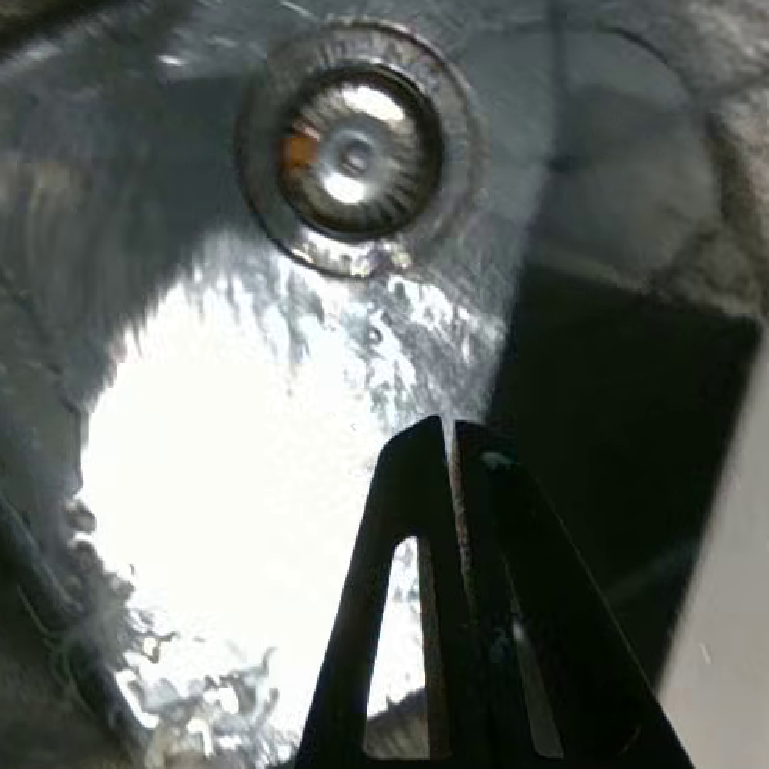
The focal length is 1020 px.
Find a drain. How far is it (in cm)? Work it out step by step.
Position in the image: (357, 118)
Edges: (356, 27), (356, 274)
Size in pixels = 274 - 27 = 247 px
Real size ≈ 11.5 cm
Distance from the camera = focal length × real size / size in pixels = 1020 × 11.5 / 247 = 47.5 cm
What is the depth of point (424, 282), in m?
0.502
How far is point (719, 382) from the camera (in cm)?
54.0
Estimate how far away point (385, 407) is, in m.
0.509
